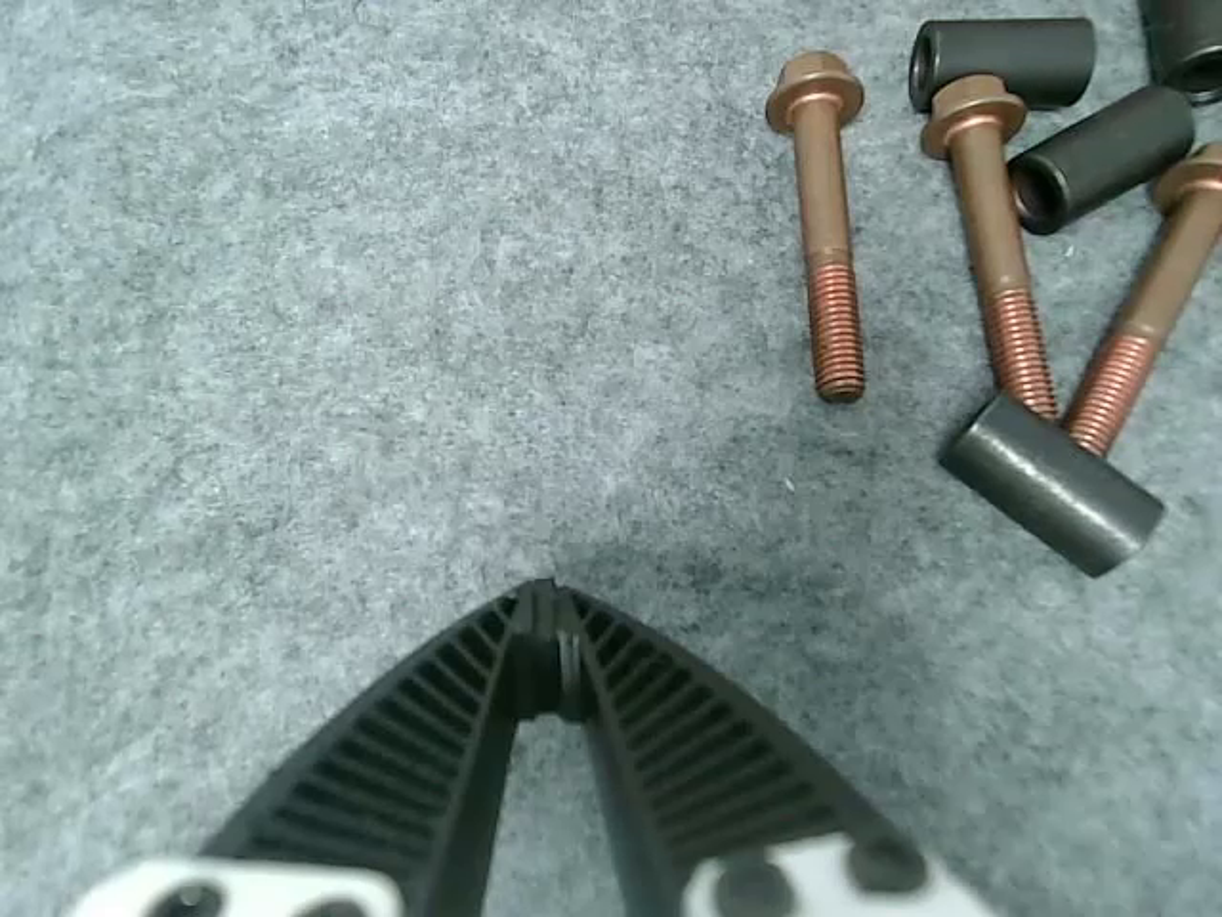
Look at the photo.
Where along the depth axis is the sleeve at pixel (1053, 482), counting from the camera, in cm? A rough figure will do. Say it as you would aloud. Fifteen centimetres
